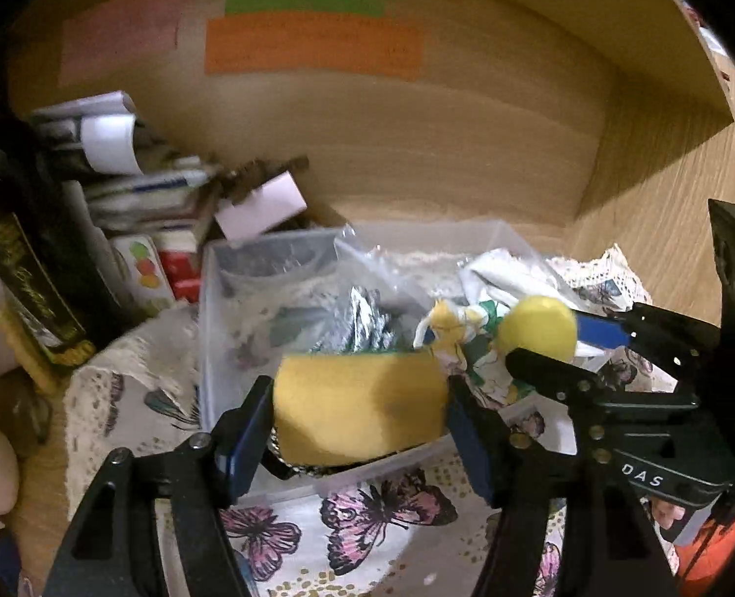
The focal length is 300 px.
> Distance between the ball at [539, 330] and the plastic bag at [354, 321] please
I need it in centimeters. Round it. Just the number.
10
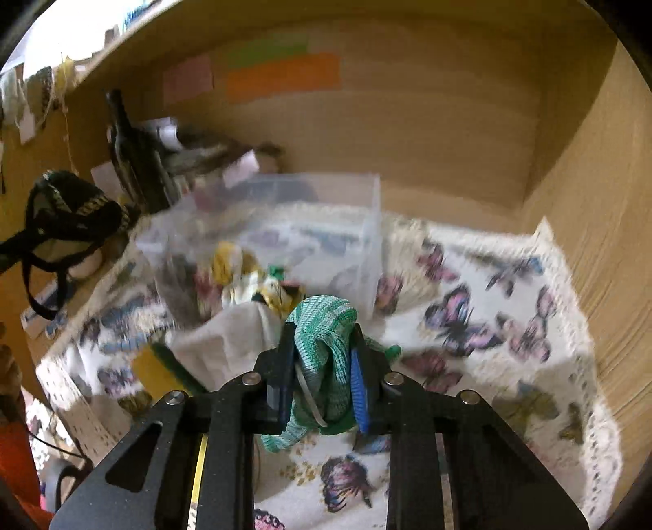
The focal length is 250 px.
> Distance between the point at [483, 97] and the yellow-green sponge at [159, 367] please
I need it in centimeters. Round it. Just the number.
47
